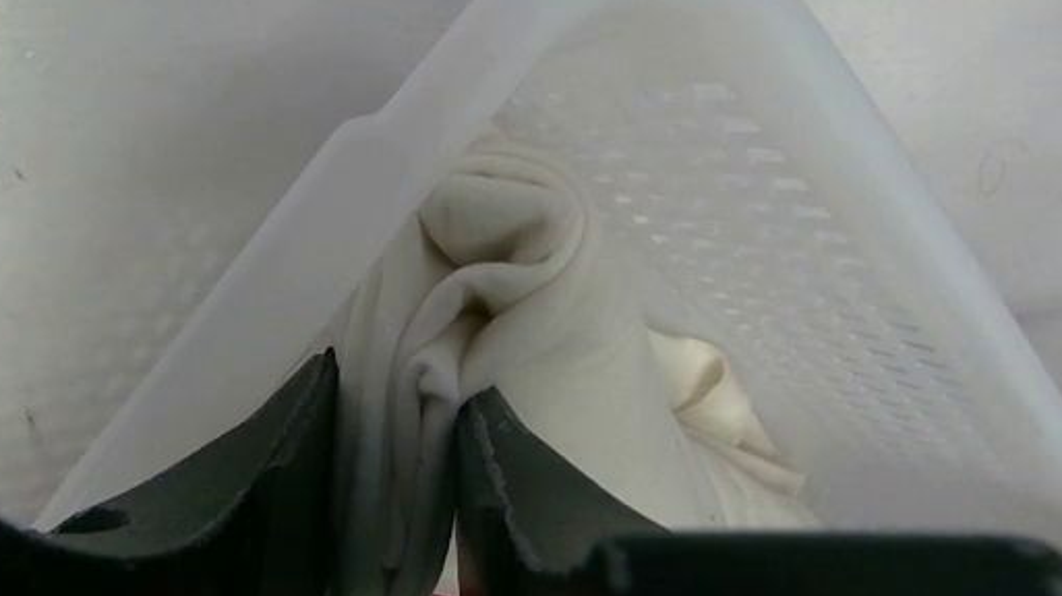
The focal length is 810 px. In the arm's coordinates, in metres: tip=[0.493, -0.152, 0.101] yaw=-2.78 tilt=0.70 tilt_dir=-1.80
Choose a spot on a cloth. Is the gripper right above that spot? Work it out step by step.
Cloth: at (499, 288)
Going straight down, the gripper lands at: (397, 374)
Offset right in the image ~ 0.021 m
Offset up in the image ~ 0.013 m
Image right, in the arm's axes = (cos(yaw), sin(yaw)) = (cos(-2.78), sin(-2.78)) = (-0.935, -0.354)
Image up, in the arm's axes = (-sin(yaw), cos(yaw)) = (0.354, -0.935)
Move = offset right * image right + offset up * image up = 0.021 * (-0.935, -0.354) + 0.013 * (0.354, -0.935) = (-0.015, -0.020) m
Target = tip + move = (0.493, -0.152) + (-0.015, -0.020) = (0.478, -0.172) m
Distance to move = sqrt((-0.015)**2 + (-0.020)**2) = 0.025 m
Lined up (within 0.02 m)? 0.025 >= 0.02, so no
